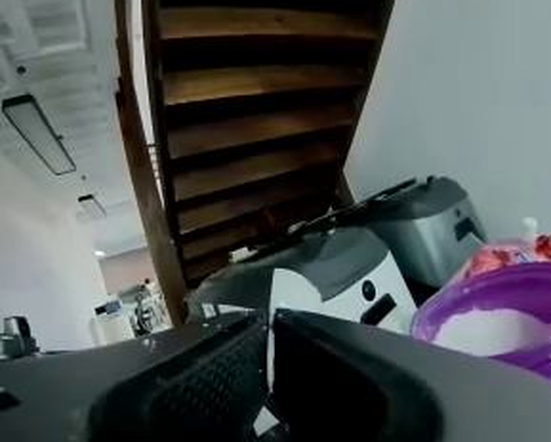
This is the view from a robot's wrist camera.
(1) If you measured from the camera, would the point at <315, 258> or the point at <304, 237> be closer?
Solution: the point at <315, 258>
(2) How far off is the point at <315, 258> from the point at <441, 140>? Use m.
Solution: 1.11 metres
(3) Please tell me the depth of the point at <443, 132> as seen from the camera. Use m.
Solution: 1.30 metres
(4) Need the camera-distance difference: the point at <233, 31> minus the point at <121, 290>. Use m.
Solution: -3.64 metres
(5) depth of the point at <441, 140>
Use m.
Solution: 1.33 metres
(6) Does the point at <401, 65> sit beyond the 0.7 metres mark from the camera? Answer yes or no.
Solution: yes
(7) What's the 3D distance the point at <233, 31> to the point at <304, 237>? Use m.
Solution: 0.85 metres
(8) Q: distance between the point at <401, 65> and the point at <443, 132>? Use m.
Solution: 0.43 metres
